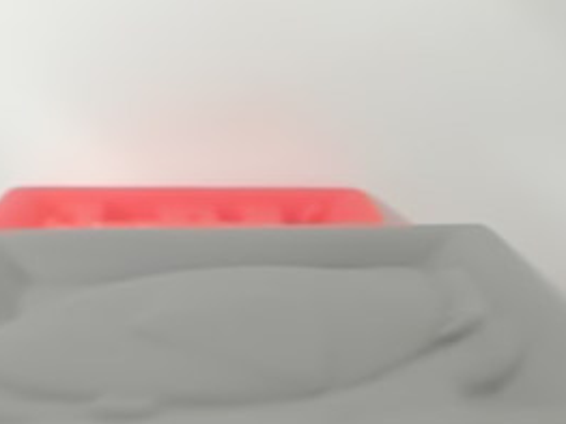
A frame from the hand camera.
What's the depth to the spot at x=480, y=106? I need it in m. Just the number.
0.166
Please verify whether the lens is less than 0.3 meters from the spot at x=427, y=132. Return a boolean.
True
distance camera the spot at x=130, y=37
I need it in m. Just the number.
0.160
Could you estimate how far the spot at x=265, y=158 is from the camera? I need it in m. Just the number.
0.165
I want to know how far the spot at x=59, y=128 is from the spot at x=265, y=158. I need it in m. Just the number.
0.031
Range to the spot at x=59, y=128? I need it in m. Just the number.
0.162
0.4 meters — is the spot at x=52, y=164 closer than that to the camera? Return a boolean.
True
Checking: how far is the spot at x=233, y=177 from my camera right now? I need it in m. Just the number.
0.165
